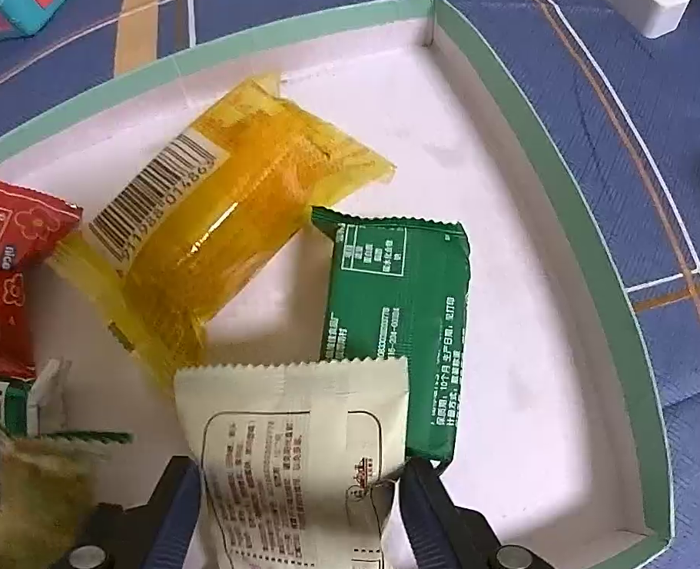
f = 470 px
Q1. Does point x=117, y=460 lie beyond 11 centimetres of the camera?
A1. Yes.

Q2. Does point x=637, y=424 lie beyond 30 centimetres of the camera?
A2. No.

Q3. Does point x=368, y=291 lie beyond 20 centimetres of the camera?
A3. No.

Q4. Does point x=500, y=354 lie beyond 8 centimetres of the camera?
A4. Yes.

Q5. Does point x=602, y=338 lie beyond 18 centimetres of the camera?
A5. No.

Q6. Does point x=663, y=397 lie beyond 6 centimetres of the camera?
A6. Yes.

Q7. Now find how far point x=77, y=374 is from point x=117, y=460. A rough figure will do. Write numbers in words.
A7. Four centimetres.

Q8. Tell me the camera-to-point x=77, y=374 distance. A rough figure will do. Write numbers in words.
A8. Seventeen centimetres.

